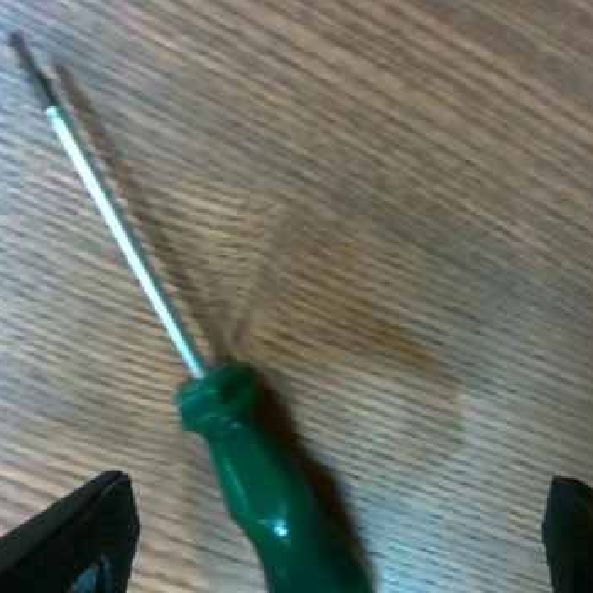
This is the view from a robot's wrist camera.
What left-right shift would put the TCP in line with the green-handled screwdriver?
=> 0.5 centimeters to the left.
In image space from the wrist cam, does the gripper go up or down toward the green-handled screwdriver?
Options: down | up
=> down
